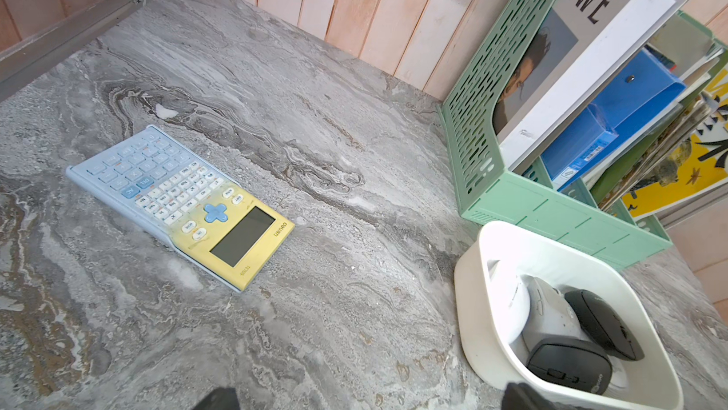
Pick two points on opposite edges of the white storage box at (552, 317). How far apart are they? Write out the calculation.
Physical size ≈ 24.0 cm
Edge pixels: (456, 294), (661, 343)
Size in pixels = √((661 − 456)² + (343 − 294)²) = 211 px
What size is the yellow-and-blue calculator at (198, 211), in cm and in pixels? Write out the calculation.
Physical size ≈ 15.9 cm
Edge pixels: (107, 149), (268, 259)
Size in pixels = √((268 − 107)² + (259 − 149)²) = 195 px
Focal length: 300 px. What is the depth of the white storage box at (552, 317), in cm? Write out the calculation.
Distance = focal length × physical size / size in pixels = 300 × 24.0 / 211 = 34.1 cm
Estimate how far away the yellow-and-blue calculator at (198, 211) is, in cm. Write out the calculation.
Distance = focal length × physical size / size in pixels = 300 × 15.9 / 195 = 24.5 cm
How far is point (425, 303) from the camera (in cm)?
31.5
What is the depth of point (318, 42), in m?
0.519
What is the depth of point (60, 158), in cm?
24.8
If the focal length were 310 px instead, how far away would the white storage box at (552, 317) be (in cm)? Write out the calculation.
Distance = focal length × physical size / size in pixels = 310 × 24.0 / 211 = 35.3 cm
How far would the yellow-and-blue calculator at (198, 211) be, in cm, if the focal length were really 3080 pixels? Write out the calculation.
Distance = focal length × physical size / size in pixels = 3080 × 15.9 / 195 = 251.1 cm
